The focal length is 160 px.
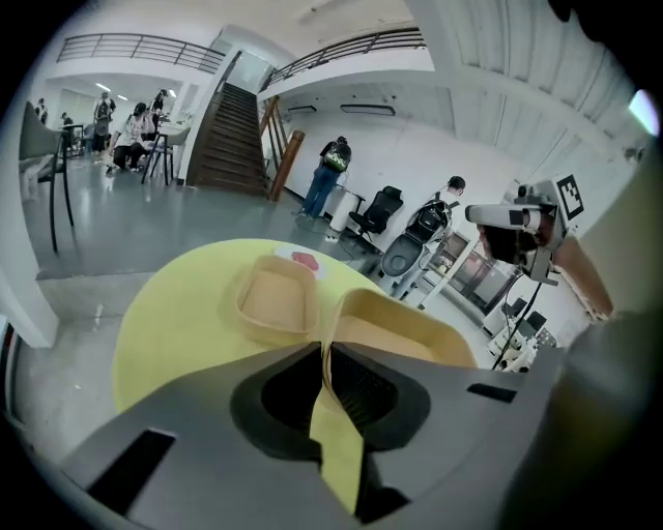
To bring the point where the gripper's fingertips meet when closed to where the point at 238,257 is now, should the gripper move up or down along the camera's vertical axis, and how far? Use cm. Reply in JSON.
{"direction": "up", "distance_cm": 7.2}

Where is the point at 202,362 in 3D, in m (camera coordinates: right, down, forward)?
(-0.146, 0.113, 0.134)

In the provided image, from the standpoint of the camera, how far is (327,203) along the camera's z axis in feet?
10.982

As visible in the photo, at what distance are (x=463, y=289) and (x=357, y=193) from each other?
372.3 centimetres

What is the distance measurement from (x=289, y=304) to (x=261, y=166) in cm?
330.6

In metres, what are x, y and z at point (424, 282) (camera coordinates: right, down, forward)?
(1.292, 0.220, 1.892)

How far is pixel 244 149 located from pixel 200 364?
3.583 m

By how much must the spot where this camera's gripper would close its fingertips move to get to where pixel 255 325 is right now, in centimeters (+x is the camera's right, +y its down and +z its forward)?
(-9.8, 2.1, 6.6)

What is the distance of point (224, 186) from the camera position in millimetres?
1936

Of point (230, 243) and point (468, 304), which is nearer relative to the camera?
point (230, 243)

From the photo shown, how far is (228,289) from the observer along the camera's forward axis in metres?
0.236

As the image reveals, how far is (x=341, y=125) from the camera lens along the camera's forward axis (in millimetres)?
2847

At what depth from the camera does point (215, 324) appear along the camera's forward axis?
7.07 inches

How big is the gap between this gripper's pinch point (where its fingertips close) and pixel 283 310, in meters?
0.170

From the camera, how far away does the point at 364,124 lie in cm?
252.9

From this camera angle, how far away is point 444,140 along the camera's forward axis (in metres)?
1.728

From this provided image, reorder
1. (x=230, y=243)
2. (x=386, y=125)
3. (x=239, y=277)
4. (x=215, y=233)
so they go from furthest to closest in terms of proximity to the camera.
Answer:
(x=386, y=125), (x=215, y=233), (x=230, y=243), (x=239, y=277)

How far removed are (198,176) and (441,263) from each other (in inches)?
141.92

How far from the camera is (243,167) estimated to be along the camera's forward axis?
7.476ft

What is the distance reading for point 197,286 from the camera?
0.676 ft

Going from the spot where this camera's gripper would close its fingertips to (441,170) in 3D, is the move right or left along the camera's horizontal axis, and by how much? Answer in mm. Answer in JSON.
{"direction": "right", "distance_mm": 1764}

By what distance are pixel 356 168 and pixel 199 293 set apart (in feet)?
11.104

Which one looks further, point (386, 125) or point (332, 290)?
point (386, 125)

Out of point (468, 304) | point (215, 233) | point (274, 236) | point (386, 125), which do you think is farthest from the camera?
point (468, 304)

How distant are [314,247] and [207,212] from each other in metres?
1.159

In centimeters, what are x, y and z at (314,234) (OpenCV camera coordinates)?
(-18.4, -42.5, 207.7)

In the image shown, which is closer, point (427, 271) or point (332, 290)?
point (332, 290)
